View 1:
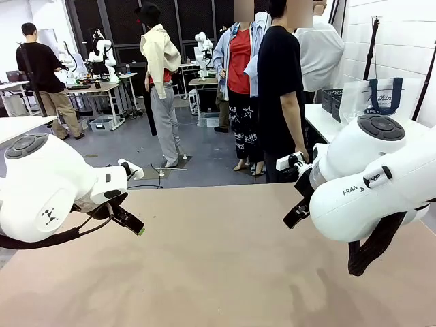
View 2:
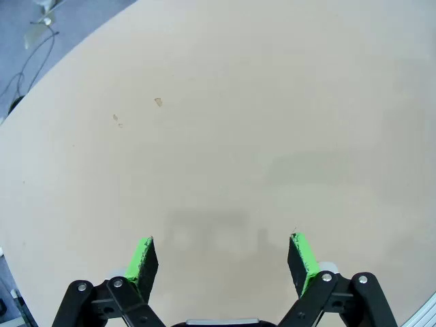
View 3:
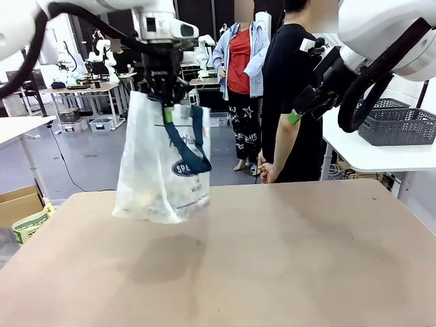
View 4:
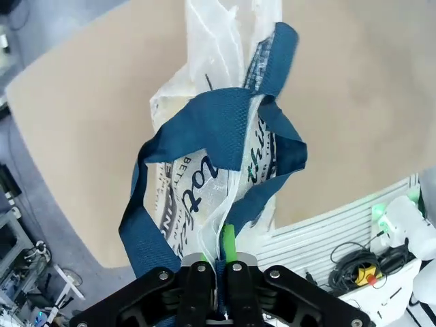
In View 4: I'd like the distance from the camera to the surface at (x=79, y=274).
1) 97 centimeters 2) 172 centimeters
2)

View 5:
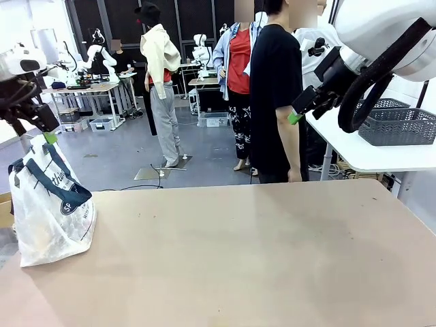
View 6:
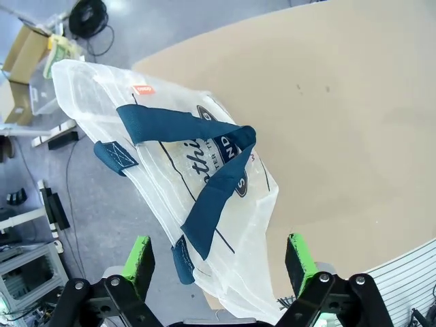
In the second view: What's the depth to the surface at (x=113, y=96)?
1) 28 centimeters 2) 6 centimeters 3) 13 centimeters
1)

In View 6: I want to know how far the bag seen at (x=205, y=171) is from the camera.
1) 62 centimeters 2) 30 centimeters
2)

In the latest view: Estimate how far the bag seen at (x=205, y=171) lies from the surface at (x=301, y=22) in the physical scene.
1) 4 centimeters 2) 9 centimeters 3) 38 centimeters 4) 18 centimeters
3)

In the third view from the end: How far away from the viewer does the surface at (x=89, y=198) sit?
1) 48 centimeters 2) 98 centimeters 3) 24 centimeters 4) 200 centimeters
1)

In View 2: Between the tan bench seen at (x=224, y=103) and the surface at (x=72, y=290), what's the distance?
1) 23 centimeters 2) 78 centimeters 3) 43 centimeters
1)

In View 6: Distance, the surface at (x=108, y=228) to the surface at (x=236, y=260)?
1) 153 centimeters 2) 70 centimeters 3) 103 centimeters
1)

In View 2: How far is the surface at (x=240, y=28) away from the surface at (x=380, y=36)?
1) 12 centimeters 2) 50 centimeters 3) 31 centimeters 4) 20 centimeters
4)

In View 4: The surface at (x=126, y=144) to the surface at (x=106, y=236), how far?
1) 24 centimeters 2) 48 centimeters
1)

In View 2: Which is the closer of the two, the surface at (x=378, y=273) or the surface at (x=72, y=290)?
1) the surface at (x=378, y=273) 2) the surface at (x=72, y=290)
2)

